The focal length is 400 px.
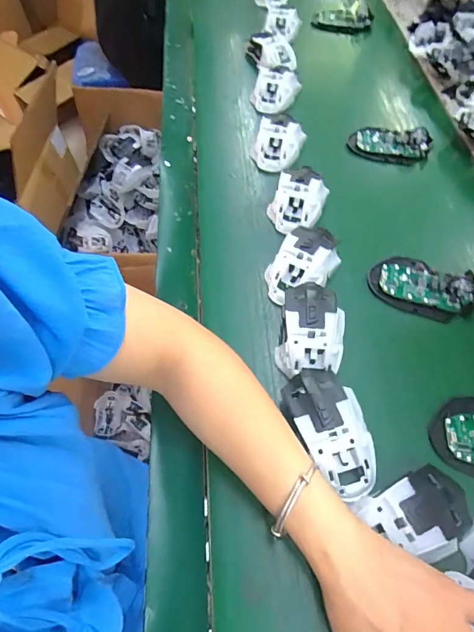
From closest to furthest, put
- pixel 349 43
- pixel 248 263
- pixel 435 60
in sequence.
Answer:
1. pixel 248 263
2. pixel 435 60
3. pixel 349 43

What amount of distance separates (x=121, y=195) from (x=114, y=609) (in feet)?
2.934

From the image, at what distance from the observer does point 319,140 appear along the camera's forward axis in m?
0.730

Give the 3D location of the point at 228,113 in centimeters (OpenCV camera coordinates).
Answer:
(-1.4, -33.1, 65.9)

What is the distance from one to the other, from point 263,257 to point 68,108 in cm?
168.1

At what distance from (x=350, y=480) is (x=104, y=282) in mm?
261

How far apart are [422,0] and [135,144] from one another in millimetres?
691

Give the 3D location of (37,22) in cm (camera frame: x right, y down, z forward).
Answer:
(-111.2, -162.7, 225.6)

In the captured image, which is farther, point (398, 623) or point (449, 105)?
point (449, 105)

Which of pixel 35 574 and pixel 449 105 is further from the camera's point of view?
pixel 449 105

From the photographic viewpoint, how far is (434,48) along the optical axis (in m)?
0.656

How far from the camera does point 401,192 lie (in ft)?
2.370

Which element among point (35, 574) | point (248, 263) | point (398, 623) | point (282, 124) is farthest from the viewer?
point (282, 124)

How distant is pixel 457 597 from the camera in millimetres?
256

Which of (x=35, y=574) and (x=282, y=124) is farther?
(x=282, y=124)

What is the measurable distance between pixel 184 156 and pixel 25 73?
159.8 cm

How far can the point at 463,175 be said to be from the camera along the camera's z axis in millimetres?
608

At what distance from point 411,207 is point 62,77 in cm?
152.9

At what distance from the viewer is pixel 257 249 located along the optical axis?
0.504 metres

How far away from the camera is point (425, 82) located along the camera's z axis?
2.298ft

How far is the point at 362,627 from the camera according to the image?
0.839ft

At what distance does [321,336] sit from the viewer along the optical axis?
0.393 metres

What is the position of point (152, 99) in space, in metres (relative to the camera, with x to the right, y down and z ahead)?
(-0.203, -0.522, 0.976)
